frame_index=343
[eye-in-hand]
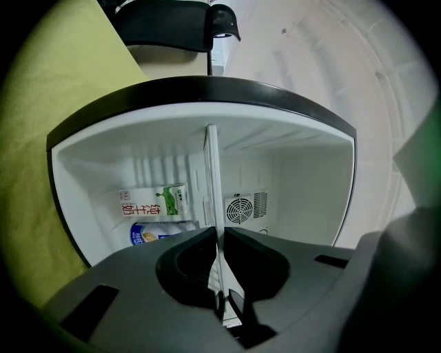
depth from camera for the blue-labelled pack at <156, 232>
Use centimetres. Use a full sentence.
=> The blue-labelled pack at <156, 232> sits 14.7 cm from the camera.
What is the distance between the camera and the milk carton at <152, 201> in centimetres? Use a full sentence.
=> The milk carton at <152, 201> sits 14.4 cm from the camera.
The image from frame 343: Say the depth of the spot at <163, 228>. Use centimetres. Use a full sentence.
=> The distance from the camera to the spot at <163, 228> is 15.4 cm.
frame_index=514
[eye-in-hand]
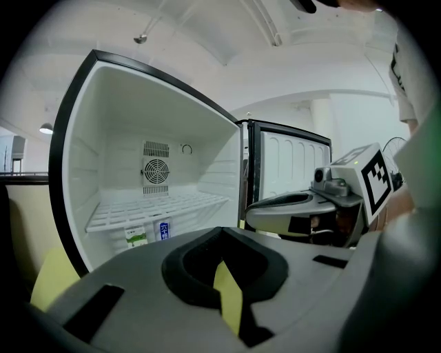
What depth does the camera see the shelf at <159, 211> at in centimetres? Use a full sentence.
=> Along the camera's viewing axis, the shelf at <159, 211> is 21.5 cm out.
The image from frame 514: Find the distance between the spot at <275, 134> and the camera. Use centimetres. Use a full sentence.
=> Measured from the camera, the spot at <275, 134> is 30.8 cm away.
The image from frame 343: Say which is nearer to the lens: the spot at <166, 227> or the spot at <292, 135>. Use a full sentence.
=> Of the spot at <166, 227> and the spot at <292, 135>, the shallower in depth is the spot at <292, 135>.
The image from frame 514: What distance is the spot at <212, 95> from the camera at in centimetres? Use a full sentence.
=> The spot at <212, 95> is at a depth of 186.8 cm.
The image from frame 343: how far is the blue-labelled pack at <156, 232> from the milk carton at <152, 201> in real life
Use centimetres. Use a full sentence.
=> Measured in 3D, the distance from the milk carton at <152, 201> to the blue-labelled pack at <156, 232> is 5.8 cm.
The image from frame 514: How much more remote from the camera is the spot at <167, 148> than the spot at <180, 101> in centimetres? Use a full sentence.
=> Subtracting the depth of the spot at <180, 101> from that of the spot at <167, 148> gives 16.6 cm.
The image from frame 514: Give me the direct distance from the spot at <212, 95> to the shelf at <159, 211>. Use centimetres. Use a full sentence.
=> Measured point to point, the spot at <212, 95> and the shelf at <159, 211> are 243.9 cm apart.
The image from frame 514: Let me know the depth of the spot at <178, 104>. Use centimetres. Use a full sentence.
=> The spot at <178, 104> appears at a camera distance of 18.8 cm.
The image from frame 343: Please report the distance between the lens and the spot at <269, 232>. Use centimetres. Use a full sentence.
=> From the lens, the spot at <269, 232> is about 33.9 cm away.
